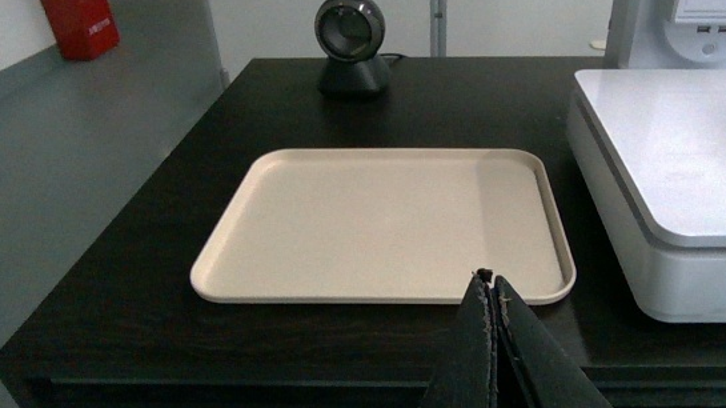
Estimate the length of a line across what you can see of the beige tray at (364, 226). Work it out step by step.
Real size ≈ 30.1 cm
Opposite edges: (216, 226), (561, 226)
Apparent size = 561 - 216 = 345 px
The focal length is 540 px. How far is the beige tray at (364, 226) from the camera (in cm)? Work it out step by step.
Distance from the camera = focal length * real size / apparent size = 540 * 30.1 / 345 = 47.1 cm
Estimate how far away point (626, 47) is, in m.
0.649
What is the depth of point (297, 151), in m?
0.582
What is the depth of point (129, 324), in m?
0.390
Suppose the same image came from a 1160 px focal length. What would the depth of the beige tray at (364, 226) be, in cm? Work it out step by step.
Distance from the camera = focal length * real size / apparent size = 1160 * 30.1 / 345 = 101.2 cm
